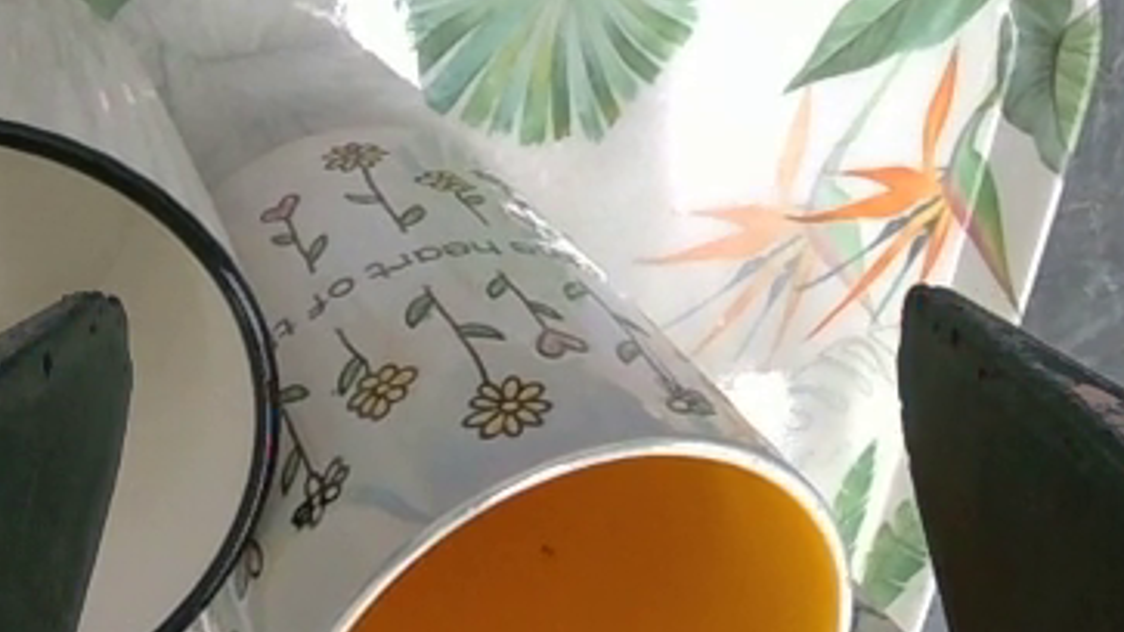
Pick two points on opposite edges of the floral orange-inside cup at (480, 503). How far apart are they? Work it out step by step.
Actual size ≈ 7.3 cm
Opposite edges: (270, 503), (819, 503)
Size in pixels = 819 - 270 = 549 px
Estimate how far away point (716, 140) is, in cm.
30.5
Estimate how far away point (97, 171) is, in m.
0.152
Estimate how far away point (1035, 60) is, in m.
0.328
